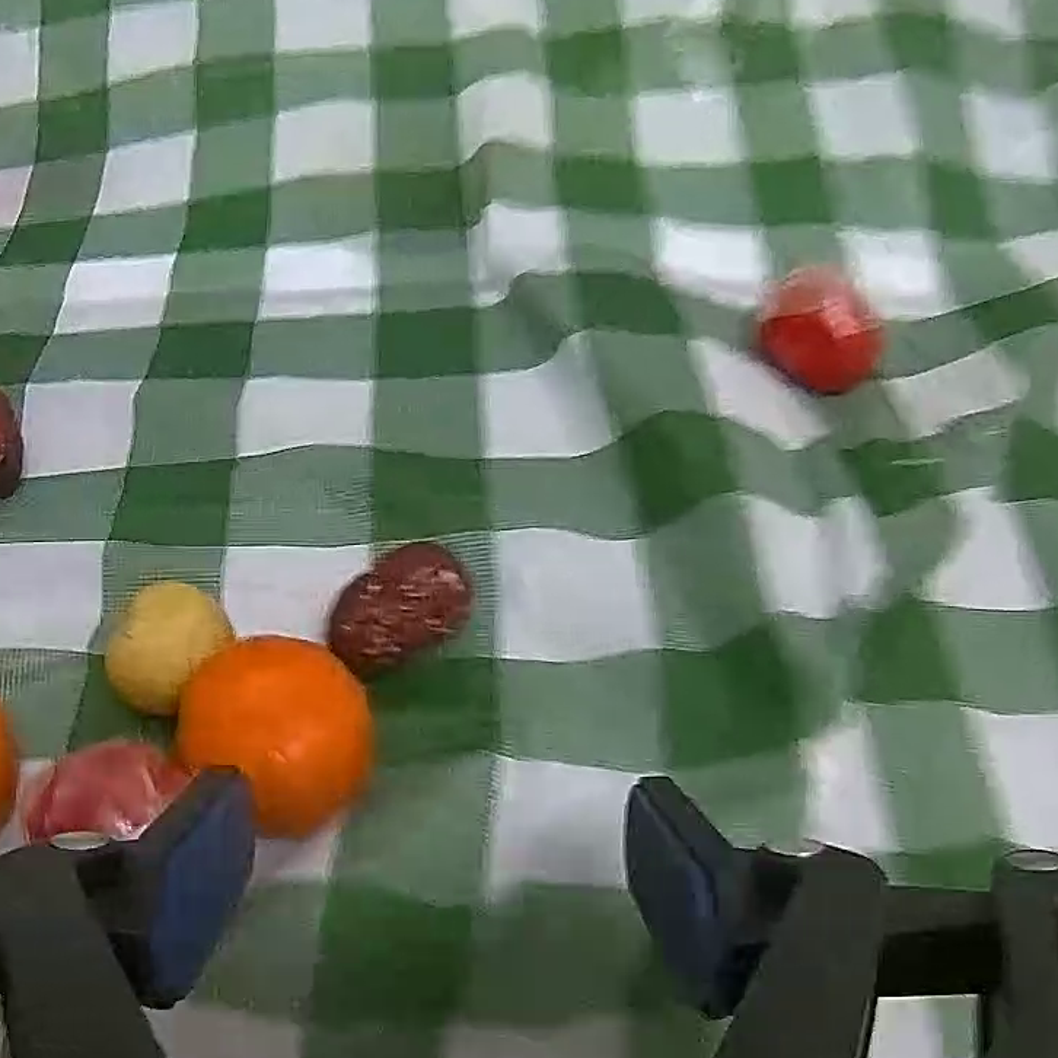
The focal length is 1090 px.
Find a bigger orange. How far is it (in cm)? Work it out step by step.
Pixel: (279, 711)
Endpoints: (204, 662), (357, 795)
Size in pixels = √((357 - 204)² + (795 - 662)²) = 203 px
Physical size ≈ 3.8 cm
Depth = focal length × physical size / size in pixels = 1090 × 3.8 / 203 = 20.4 cm
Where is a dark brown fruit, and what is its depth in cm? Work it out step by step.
Pixel: (417, 593)
Endpoints: (371, 567), (424, 650)
Size in pixels = √((424 - 371)² + (650 - 567)²) = 98 px
Physical size ≈ 2.1 cm
Depth = focal length × physical size / size in pixels = 1090 × 2.1 / 98 = 23.4 cm
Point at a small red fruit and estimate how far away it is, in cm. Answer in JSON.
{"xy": [821, 337], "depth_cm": 26.7}
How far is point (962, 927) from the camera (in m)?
0.079
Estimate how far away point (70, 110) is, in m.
0.359
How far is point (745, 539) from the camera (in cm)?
22.7
